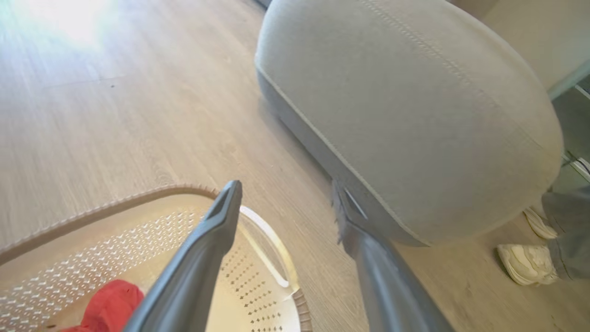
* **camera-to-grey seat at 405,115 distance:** 34 cm
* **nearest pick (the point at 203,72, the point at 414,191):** the point at 414,191
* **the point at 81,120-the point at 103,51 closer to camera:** the point at 81,120
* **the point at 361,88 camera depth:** 37 cm
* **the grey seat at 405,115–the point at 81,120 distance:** 56 cm
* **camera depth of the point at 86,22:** 55 cm
